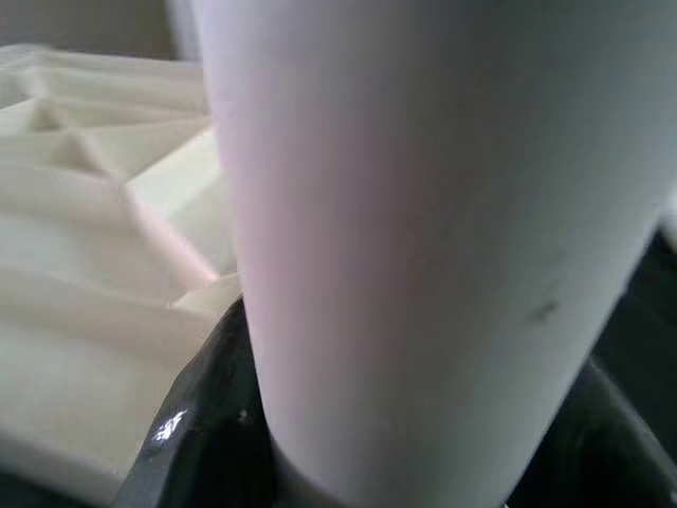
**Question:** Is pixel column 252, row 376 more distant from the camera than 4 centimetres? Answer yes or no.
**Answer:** yes

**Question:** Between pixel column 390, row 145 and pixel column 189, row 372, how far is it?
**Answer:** 4 centimetres

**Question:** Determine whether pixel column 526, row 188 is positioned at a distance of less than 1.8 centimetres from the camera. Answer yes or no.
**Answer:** no

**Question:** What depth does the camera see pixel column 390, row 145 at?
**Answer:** 4 centimetres

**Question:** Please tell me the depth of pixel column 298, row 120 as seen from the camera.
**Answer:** 5 centimetres

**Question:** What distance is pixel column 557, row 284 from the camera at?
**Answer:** 5 centimetres

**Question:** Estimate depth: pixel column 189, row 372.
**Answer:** 6 centimetres

